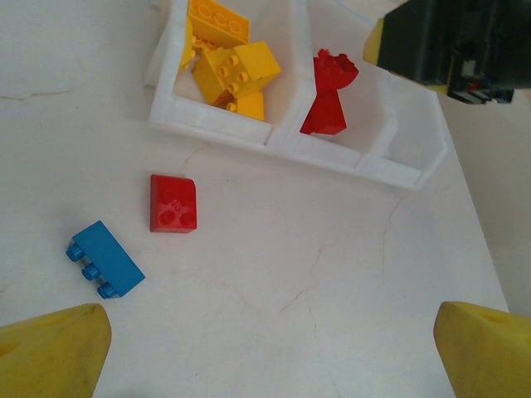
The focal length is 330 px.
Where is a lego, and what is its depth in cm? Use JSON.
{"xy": [109, 263], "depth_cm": 20.4}
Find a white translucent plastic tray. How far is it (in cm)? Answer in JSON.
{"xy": [386, 112], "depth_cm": 35.2}
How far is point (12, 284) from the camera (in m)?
0.198
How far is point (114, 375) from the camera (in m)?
0.215
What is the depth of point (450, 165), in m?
0.589
